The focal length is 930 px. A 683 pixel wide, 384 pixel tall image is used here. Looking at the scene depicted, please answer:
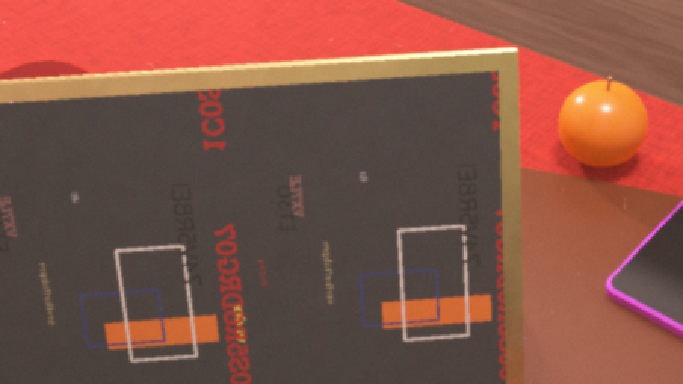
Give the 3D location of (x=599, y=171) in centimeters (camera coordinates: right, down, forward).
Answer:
(18.0, -1.4, 64.2)

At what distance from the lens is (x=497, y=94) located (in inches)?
16.21

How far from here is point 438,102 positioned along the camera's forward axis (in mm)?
412

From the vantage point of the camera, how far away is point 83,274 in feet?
1.403

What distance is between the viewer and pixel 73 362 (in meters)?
0.437

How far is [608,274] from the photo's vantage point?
0.566 meters

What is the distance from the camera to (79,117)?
412mm

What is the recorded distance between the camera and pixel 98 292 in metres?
0.430

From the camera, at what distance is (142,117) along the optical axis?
1.352 ft

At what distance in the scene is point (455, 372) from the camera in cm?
44.1
